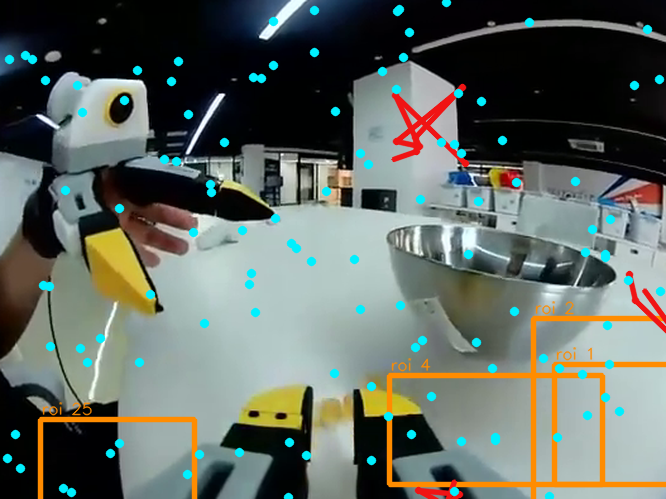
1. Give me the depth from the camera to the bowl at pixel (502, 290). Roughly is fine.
Around 0.11 m.
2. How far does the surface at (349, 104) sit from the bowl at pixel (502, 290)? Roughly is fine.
Around 4.61 m.
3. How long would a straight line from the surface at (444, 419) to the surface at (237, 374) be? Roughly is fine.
Around 0.14 m.
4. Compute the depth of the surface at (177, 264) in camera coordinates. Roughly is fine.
Around 0.44 m.
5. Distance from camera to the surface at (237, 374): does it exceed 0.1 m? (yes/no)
Yes.
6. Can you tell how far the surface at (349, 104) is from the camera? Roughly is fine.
Around 4.00 m.
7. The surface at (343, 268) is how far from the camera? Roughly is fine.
Around 0.43 m.
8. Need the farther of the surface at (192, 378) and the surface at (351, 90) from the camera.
The surface at (351, 90).
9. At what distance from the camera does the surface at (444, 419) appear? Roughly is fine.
Around 0.12 m.
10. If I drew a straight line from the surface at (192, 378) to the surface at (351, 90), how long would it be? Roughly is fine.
Around 4.45 m.
